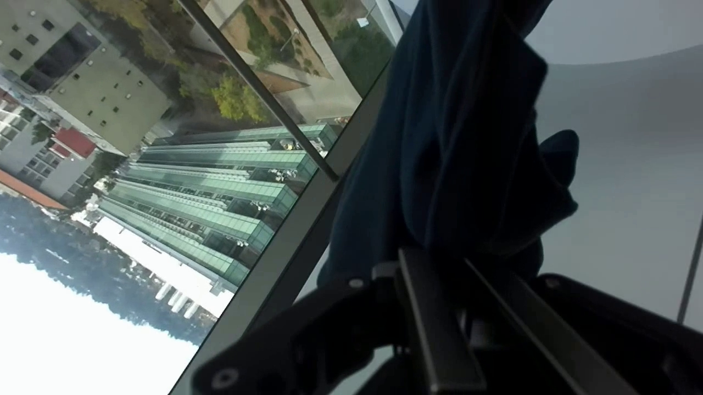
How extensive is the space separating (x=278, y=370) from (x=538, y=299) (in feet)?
0.223

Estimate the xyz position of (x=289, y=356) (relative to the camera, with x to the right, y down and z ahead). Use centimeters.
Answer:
(-1.4, 3.5, 8.8)

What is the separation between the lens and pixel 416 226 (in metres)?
0.142

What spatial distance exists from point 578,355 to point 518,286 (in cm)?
3.3

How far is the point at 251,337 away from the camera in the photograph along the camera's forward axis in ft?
0.309

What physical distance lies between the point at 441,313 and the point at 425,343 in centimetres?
1.3

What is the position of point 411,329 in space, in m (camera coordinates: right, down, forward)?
(0.014, 0.031, 0.096)

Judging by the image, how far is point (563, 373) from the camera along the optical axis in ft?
0.248

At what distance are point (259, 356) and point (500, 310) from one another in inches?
2.37

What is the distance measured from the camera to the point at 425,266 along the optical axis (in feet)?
0.421

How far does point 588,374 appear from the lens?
0.246 feet

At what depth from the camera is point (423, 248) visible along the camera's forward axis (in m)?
0.144

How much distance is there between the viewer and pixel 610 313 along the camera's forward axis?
106mm

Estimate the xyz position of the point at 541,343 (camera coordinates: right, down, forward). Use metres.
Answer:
(0.040, 0.031, 0.087)

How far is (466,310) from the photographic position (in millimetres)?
131

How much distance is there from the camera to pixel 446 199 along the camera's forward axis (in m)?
0.132

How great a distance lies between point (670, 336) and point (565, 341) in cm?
3.1
